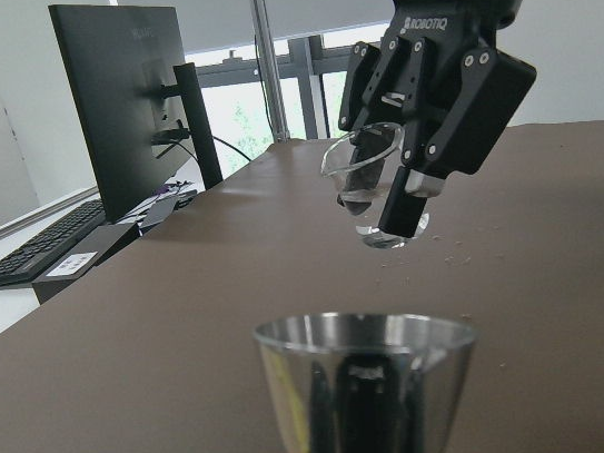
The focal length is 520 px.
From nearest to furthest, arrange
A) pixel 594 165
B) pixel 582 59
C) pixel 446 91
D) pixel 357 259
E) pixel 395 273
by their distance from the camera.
pixel 446 91 < pixel 395 273 < pixel 357 259 < pixel 594 165 < pixel 582 59

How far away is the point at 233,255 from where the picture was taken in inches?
27.64

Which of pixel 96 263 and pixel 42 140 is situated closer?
pixel 96 263

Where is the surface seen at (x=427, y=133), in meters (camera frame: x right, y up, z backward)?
(0.066, 0.049, -0.271)

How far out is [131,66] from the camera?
35.71 inches

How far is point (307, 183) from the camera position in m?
0.958

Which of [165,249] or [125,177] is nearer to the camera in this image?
[165,249]

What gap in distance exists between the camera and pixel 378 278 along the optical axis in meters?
0.578

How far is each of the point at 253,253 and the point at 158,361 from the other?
235 mm

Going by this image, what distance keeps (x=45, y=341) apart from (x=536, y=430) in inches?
19.39

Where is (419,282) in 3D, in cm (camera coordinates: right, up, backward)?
(12.7, -6.0, -55.6)

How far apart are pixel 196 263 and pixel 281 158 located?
1.684 ft

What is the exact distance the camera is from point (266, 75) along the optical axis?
1.232 metres

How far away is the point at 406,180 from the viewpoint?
27.3 cm

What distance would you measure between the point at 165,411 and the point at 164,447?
4.3 centimetres

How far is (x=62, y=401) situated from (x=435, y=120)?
1.317 ft

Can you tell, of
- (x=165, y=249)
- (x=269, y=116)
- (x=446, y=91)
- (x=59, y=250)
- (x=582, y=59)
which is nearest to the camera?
(x=446, y=91)

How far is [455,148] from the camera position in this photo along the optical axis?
250mm

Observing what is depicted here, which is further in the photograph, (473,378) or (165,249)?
(165,249)

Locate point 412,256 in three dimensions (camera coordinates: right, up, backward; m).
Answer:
(0.131, -0.036, -0.614)

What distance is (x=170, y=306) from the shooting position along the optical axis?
23.41 inches

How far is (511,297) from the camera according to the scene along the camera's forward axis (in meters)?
0.501

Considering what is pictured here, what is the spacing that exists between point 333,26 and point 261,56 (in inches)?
48.93
